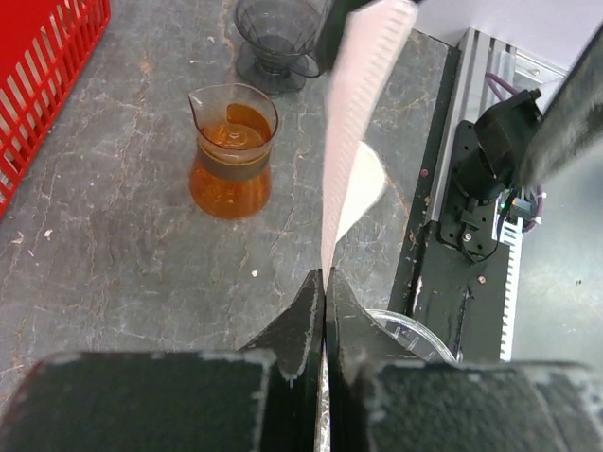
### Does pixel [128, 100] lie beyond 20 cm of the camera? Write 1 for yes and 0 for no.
1

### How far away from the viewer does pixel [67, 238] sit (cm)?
Around 41.5 cm

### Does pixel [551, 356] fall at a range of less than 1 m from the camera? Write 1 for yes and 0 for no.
1

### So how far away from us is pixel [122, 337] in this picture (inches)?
Around 15.4 in

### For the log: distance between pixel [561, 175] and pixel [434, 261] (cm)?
Around 27.2 cm

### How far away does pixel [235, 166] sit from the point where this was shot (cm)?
Around 36.5 cm

